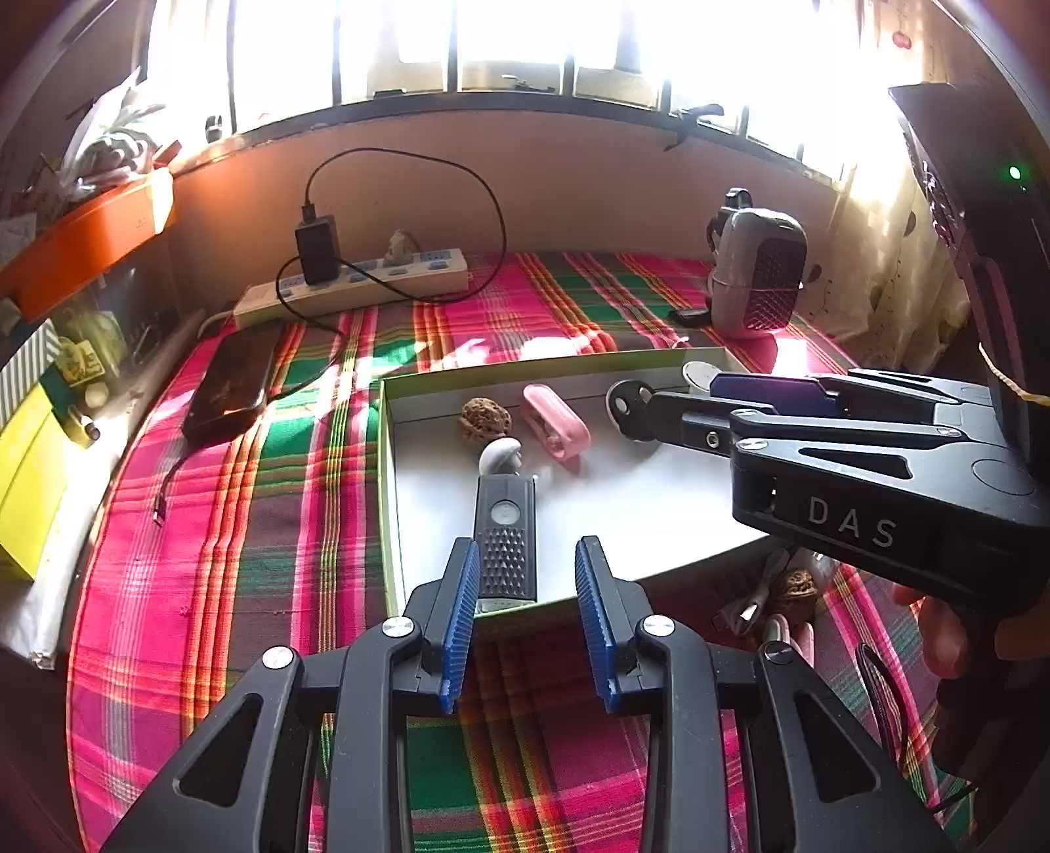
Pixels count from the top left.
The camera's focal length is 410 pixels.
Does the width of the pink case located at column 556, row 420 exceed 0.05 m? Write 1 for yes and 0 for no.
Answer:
0
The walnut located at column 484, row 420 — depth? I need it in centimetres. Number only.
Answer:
21.4
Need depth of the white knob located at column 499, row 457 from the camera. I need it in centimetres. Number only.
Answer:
20.1
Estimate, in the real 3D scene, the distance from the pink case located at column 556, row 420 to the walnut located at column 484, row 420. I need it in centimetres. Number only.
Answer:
3.9
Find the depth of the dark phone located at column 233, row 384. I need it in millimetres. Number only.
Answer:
256
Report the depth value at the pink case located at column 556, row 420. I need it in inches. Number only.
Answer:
8.7
